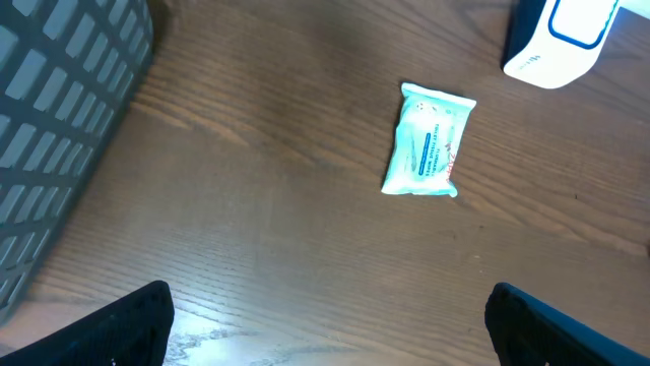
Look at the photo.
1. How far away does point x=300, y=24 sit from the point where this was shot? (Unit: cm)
37.3 cm from the camera.
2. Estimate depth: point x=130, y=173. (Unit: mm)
Around 323 mm.
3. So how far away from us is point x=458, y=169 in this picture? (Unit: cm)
40.4 cm, roughly.
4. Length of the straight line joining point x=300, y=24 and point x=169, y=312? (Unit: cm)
The distance is about 35.1 cm.
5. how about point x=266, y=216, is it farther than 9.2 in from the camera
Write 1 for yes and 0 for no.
1
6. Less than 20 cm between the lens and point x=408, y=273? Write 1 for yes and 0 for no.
0
